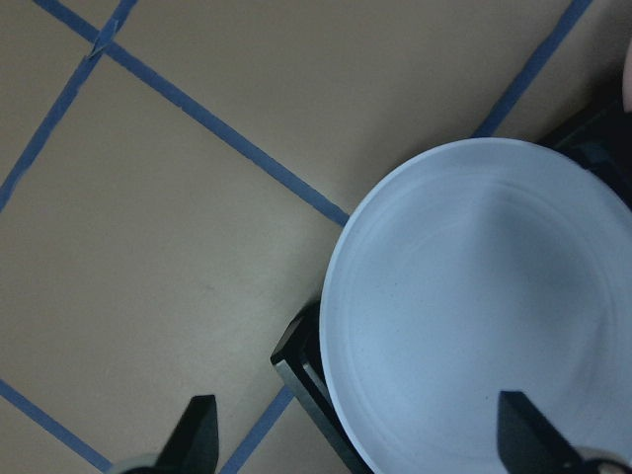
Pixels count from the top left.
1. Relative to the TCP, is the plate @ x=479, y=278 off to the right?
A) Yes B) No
A
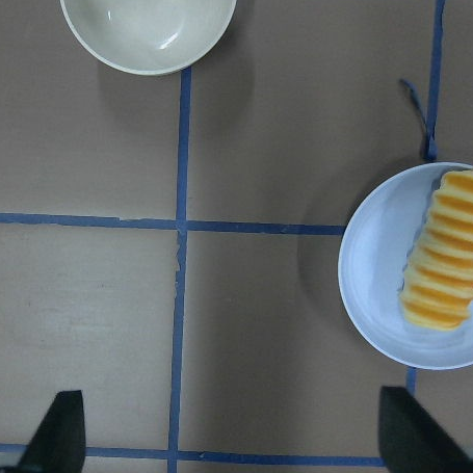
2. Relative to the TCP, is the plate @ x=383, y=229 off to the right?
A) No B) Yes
B
